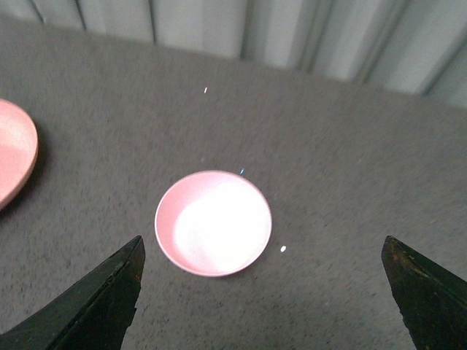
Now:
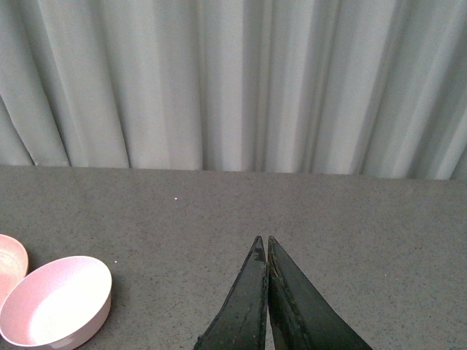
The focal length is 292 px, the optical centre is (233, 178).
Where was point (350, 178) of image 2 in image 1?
[414, 100]
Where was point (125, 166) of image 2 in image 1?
[149, 40]
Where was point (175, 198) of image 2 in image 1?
[205, 90]
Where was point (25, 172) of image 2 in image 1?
[33, 29]
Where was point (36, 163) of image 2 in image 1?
[44, 19]
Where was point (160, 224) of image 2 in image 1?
[186, 118]
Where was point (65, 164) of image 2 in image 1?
[78, 26]
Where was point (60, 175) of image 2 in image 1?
[73, 39]
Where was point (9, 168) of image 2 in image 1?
[14, 21]
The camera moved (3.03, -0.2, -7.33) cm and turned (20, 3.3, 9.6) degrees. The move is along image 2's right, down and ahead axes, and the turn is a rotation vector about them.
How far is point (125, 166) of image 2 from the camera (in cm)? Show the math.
Same point in image 1: (149, 40)
Lens distortion: small
With the camera's turn undone = (149, 40) rotated by (-20, -3.3, -9.6) degrees = (126, 165)
Parallax in x = 126 - 125 = 1 px, too small to triangulate
Depth by eye ~ 69.3 cm
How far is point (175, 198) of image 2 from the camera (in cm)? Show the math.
Same point in image 1: (205, 90)
Lens distortion: small
With the camera's turn undone = (205, 90) rotated by (-20, -3.3, -9.6) degrees = (184, 201)
Parallax in x = 184 - 175 = 9 px, too small to triangulate
Depth by eye ~ 59.1 cm
